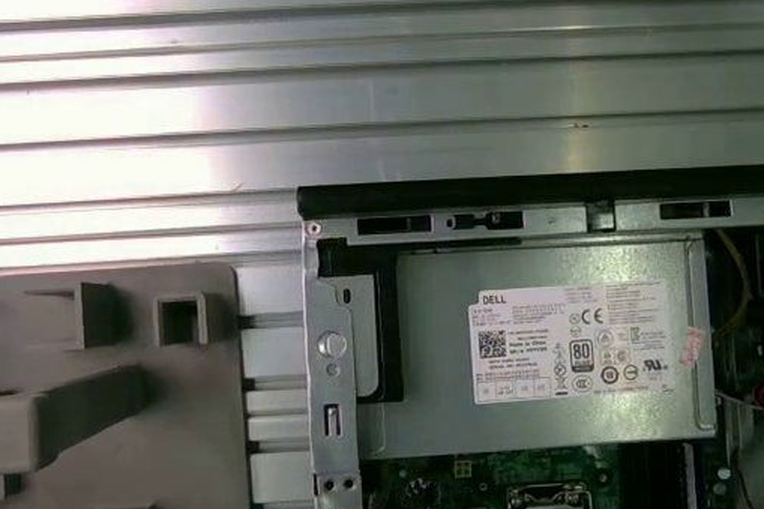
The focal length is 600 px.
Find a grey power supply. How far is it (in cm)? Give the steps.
Location: (544, 353)
Edges: (403, 353), (686, 335)
Span in the image = √((686 − 403)² + (353 − 335)²) = 284 px
Actual span ≈ 10.9 cm
Depth = focal length × actual span ÷ span in the image = 600 × 10.9 ÷ 284 = 23.0 cm
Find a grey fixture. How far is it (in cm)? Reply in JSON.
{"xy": [65, 415], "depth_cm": 26.4}
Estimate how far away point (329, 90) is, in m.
0.384
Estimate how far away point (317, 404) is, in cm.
20.9
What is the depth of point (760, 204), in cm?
21.8
